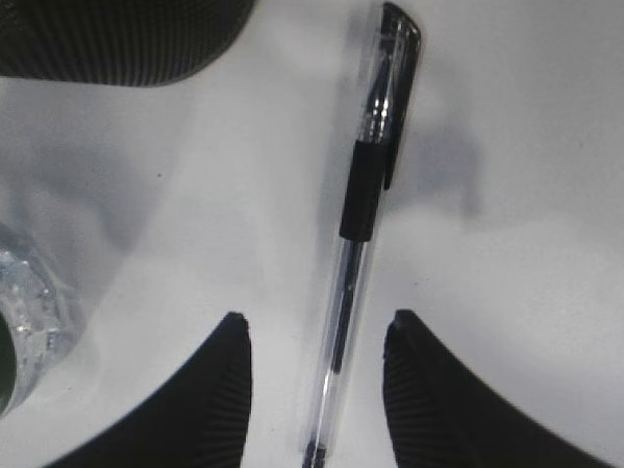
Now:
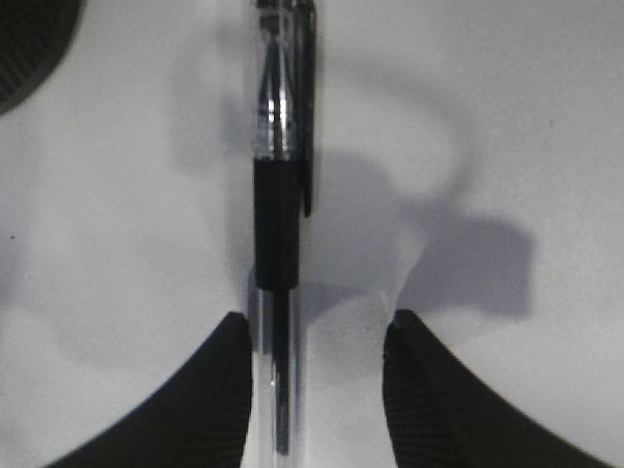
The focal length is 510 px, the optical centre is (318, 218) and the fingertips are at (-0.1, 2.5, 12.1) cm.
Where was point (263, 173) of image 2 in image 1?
[360, 152]
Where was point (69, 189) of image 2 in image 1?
[211, 143]
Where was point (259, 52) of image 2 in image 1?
[376, 64]
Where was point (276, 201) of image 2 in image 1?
[367, 174]
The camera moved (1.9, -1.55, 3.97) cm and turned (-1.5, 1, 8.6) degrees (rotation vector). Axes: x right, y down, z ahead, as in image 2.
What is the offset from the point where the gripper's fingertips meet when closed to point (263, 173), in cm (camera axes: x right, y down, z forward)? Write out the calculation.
In image 1: (360, 152)
Lens distortion: small
Without the rotation = (360, 152) rotated by (1.5, -1, -8.6) degrees = (340, 134)
Parallax in x = 340 − 263 = 77 px
Pixels from centre = 340 − 318 = 22 px
Depth = (focal length × move right − pixels from centre × move ahead) / parallax = (510 × 1.9 − 22 × 3.97) / 77 = (969 − 87.34) / 77 = 881.66 / 77 = 11.5 cm
Right of the camera = (x − centre x) × depth / focal length = (263 − 318) × 11.5 / 510 = -1.2 cm
Down from the camera = (y − centre y) × depth / focal length = (173 − 218) × 11.5 / 510 = -1.0 cm
From the fingertips = (right, down, depth) − fingertips = (-1.2, -1.0, 11.5) − (-0.1, 2.5, 12.1) = (-1.1, -3.5, -0.6) cm
If I closed now, would that point be between the fingertips? no
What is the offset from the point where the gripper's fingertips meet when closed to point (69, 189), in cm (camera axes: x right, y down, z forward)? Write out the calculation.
In image 1: (211, 143)
Lens distortion: small
Without the rotation = (211, 143) rotated by (1.5, -1, -8.6) degrees = (190, 147)
Parallax in x = 190 − 69 = 121 px
Pixels from centre = 190 − 318 = -128 px
Depth = (focal length × move right − pixels from centre × move ahead) / parallax = (510 × 1.9 − (-128) × 3.97) / 121 = (969 − (-508.16)) / 121 = 1477.16 / 121 = 12.2 cm
Right of the camera = (x − centre x) × depth / focal length = (69 − 318) × 12.2 / 510 = -6.0 cm
Down from the camera = (y − centre y) × depth / focal length = (189 − 218) × 12.2 / 510 = -0.7 cm
From the fingertips = (right, down, depth) − fingertips = (-6.0, -0.7, 12.2) − (-0.1, 2.5, 12.1) = (-5.9, -3.2, 0.1) cm
If I closed now, would that point be between the fingertips? no
